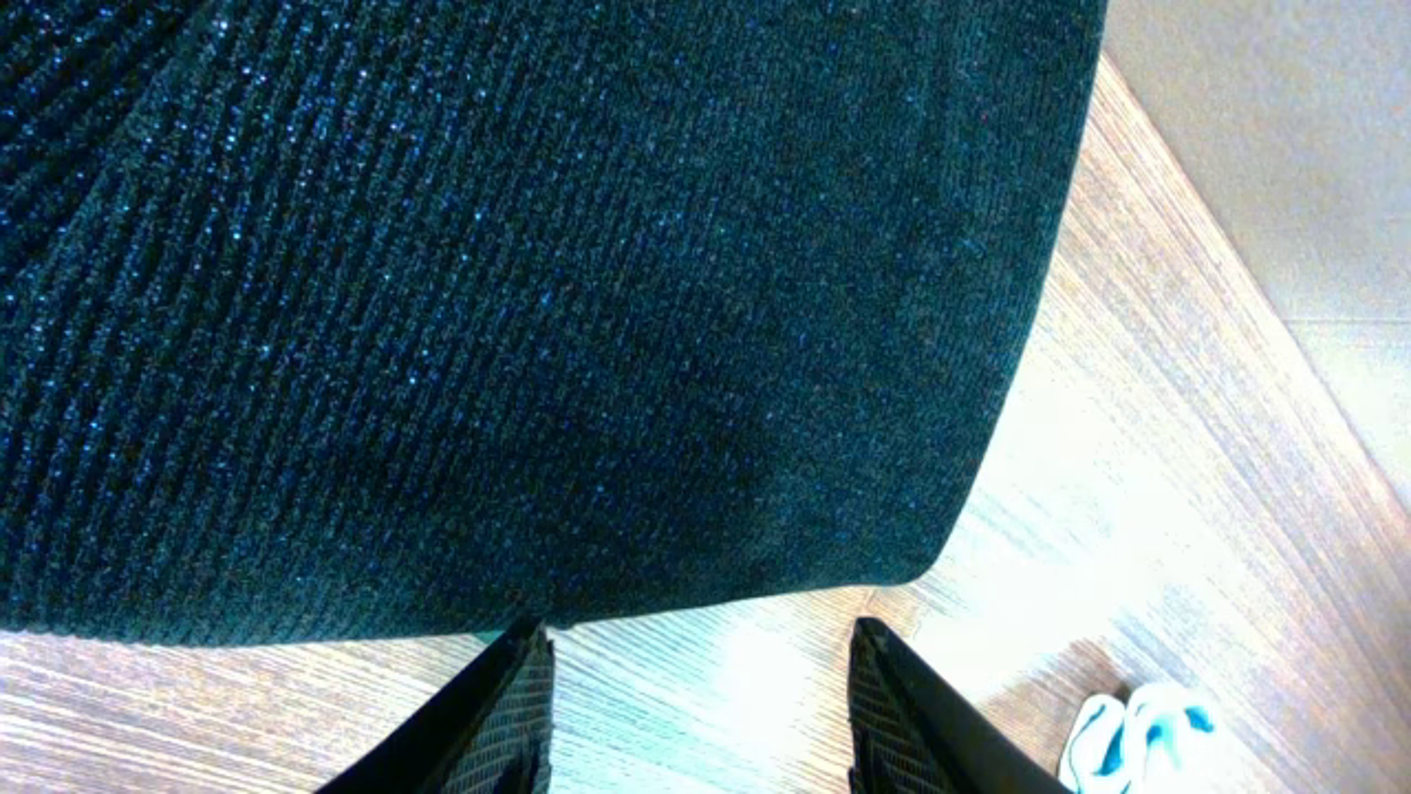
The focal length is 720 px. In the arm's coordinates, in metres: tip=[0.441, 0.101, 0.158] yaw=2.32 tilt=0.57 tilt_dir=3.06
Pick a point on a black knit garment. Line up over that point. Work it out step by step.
Black knit garment: at (521, 294)
Spot straight below the gripper: (610, 568)
Gap right in the image ≈ -0.019 m
Gap up in the image ≈ 0.047 m
Image right, in the arm's axes = (cos(yaw), sin(yaw)) = (cos(2.32), sin(2.32)) = (-0.681, 0.732)
Image up, in the arm's axes = (-sin(yaw), cos(yaw)) = (-0.732, -0.681)
Move = gap right × image right + gap up × image up = -0.019 × (-0.681, 0.732) + 0.047 × (-0.732, -0.681) = (-0.021, -0.046) m
Goal = tip + move = (0.441, 0.101) + (-0.021, -0.046) = (0.420, 0.055) m
Length of the move = √((-0.021)² + (-0.046)²) = 0.051 m
Lined up before the move (within 0.02 m)? 0.051 ≥ 0.02, so no
